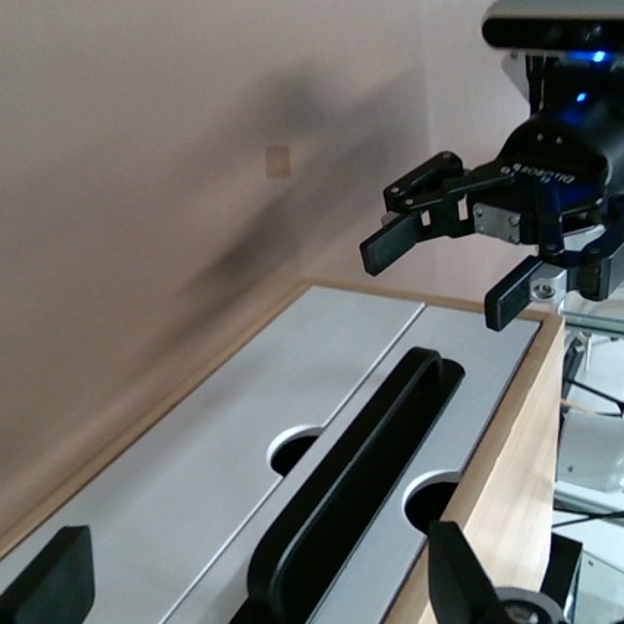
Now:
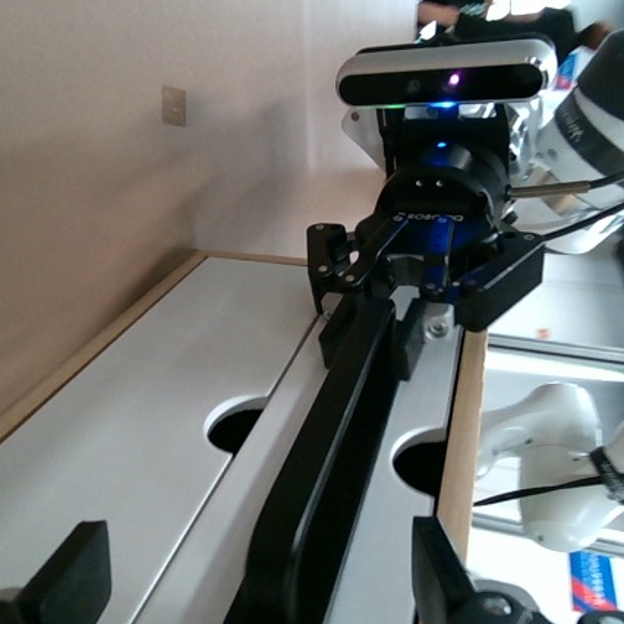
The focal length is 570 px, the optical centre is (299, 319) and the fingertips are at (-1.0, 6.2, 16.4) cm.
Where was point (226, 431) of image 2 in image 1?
[285, 456]
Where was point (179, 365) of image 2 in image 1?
[264, 392]
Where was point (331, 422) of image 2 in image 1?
[350, 451]
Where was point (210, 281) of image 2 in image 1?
[310, 311]
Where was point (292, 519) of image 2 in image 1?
[287, 536]
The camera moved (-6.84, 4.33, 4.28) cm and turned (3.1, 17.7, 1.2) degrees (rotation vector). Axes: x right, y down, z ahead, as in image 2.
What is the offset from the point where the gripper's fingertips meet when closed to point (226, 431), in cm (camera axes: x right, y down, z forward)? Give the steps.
In image 1: (285, 456)
Lens distortion: small
Without the rotation = (285, 456) rotated by (-3.1, -17.7, -1.2) degrees = (103, 500)
Shift in x = 103 - 226 = -123 px
Pixels from centre = 103 - 299 = -196 px
Depth = (focal length × move right - pixels from centre × move ahead) / shift = (570 × (-6.84) - (-196) × 4.28) / (-123) = (-3898.8 - (-838.88)) / (-123) = -3059.92 / (-123) = 24.9 cm
Right of the camera = (x - centre x) × depth / focal length = (226 - 299) × 24.9 / 570 = -3.2 cm
Down from the camera = (y - centre y) × depth / focal length = (431 - 319) × 24.9 / 570 = 4.9 cm
Offset = (right, down, depth) - fingertips = (-3.2, 4.9, 24.9) - (-1.0, 6.2, 16.4) = (-2.2, -1.3, 8.5) cm
If I closed now, would that point be between the fingertips? no
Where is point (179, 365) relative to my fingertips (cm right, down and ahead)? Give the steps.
In image 1: (264, 392)
Lens distortion: small
Without the rotation = (264, 392) rotated by (-3.1, -17.7, -1.2) degrees = (79, 433)
Shift in x = 79 - 179 = -100 px
Pixels from centre = 79 - 299 = -220 px
Depth = (focal length × move right - pixels from centre × move ahead) / shift = (570 × (-6.84) - (-220) × 4.28) / (-100) = (-3898.8 - (-941.6)) / (-100) = -2957.2 / (-100) = 29.6 cm
Right of the camera = (x - centre x) × depth / focal length = (179 - 299) × 29.6 / 570 = -6.2 cm
Down from the camera = (y - centre y) × depth / focal length = (365 - 319) × 29.6 / 570 = 2.4 cm
Offset = (right, down, depth) - fingertips = (-6.2, 2.4, 29.6) - (-1.0, 6.2, 16.4) = (-5.2, -3.8, 13.2) cm
If I closed now, would that point be between the fingertips? no
